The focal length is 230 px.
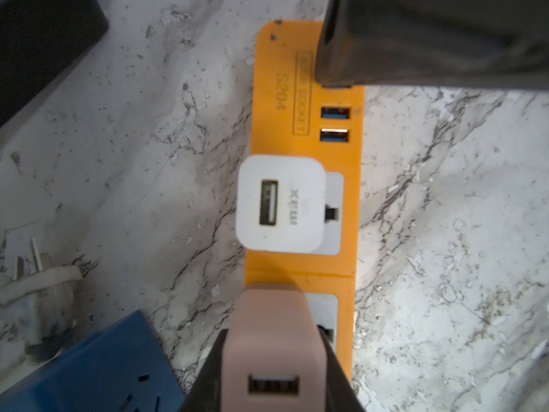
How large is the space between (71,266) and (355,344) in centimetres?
16.1

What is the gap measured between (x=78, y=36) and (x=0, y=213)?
10.8 centimetres

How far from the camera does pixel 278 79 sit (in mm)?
97

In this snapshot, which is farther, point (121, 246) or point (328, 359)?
point (121, 246)

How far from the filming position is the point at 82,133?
13.4 cm

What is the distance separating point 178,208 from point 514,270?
19.5 centimetres

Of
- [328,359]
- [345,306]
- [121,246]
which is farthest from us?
[121,246]

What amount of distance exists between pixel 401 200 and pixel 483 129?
60 millimetres

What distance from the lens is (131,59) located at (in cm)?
13.4

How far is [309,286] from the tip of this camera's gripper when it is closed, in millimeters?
27

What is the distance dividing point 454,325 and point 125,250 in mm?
195

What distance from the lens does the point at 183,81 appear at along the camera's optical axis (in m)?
0.134

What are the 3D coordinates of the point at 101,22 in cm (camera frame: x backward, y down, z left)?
(-12.8, -9.7, 9.8)

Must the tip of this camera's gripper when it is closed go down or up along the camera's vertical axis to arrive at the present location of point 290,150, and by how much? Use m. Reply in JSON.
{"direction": "up", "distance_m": 0.073}

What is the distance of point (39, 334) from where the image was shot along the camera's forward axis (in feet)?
0.341

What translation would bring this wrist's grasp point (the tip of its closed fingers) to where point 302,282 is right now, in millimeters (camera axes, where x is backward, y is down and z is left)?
(-4, -22, -15)

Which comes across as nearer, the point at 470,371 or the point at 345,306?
the point at 345,306

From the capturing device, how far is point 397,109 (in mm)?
135

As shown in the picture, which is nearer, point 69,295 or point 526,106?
point 69,295

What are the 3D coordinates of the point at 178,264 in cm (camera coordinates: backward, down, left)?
(-13.3, 3.2, 5.6)

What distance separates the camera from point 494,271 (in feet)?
0.440

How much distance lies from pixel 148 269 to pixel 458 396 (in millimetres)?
191

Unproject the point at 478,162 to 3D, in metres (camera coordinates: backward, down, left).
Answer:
(-0.135, -0.023, -0.115)

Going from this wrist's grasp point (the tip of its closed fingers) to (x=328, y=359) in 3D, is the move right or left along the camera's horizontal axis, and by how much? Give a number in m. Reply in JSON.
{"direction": "right", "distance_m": 0.020}

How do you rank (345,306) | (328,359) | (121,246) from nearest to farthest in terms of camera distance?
(328,359) < (345,306) < (121,246)

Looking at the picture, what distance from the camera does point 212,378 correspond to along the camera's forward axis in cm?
6.8

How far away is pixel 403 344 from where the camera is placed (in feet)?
0.438
